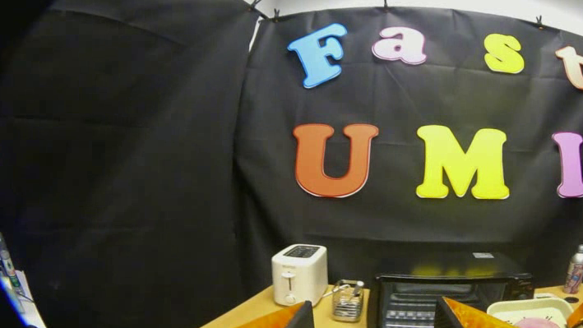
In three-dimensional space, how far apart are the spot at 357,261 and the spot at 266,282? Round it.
0.38 meters or so.
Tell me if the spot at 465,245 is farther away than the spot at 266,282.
No.
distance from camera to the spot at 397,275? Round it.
Approximately 0.38 meters.
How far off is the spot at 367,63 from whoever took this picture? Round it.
Depth: 0.90 meters.
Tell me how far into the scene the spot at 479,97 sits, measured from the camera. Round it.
Maybe 0.72 meters.
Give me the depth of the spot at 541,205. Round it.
Somewhere near 0.54 meters.
